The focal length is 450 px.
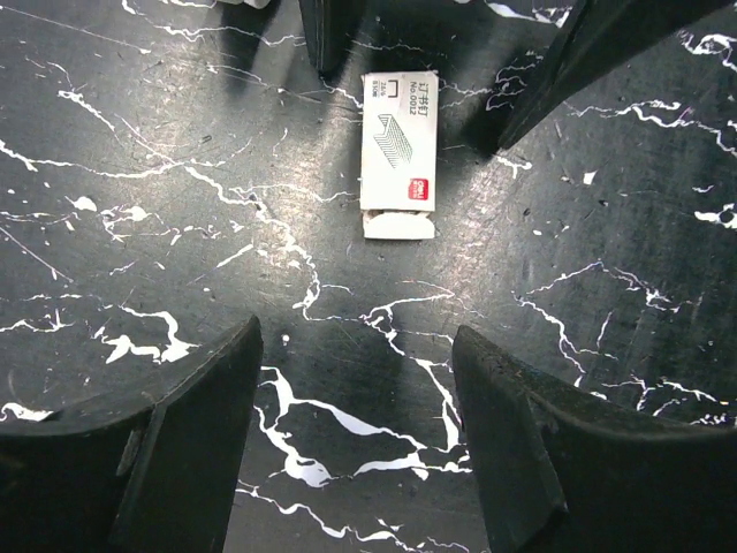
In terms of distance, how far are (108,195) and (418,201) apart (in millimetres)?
130

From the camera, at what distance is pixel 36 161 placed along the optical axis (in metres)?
0.19

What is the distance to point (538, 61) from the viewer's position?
0.20 meters

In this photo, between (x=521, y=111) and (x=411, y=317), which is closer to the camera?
(x=521, y=111)

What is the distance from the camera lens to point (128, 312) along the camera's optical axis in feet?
0.62

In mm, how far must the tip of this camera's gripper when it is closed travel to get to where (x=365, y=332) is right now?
46

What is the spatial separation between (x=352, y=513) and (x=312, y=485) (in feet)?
0.07

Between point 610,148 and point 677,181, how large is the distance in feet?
0.11

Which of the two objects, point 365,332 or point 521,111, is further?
point 365,332

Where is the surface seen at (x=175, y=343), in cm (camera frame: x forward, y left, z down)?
(19.1, 7.8, 2.7)

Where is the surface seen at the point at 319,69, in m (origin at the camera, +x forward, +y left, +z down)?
(0.185, 0.017, -0.086)

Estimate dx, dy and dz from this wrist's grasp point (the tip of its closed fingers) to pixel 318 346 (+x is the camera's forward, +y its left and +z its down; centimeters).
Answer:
(4.4, 1.6, 1.0)

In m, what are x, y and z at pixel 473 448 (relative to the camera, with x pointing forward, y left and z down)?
(0.120, -0.030, 0.045)

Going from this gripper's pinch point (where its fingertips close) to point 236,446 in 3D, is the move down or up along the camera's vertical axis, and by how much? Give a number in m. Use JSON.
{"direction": "down", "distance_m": 0.027}

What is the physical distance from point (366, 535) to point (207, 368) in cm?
13.6

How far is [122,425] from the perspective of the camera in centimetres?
6.7

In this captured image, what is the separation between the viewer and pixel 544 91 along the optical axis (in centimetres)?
15.0

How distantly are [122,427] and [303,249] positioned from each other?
13.2cm

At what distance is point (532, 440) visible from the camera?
0.260ft

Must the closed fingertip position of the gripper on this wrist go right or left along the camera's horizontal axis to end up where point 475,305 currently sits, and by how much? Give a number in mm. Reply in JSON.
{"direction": "right", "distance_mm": 52}

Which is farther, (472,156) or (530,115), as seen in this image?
(472,156)

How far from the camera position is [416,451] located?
0.643ft

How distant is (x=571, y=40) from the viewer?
133 mm

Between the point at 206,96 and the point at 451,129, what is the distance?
106 mm

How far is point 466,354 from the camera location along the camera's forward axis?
0.13 metres
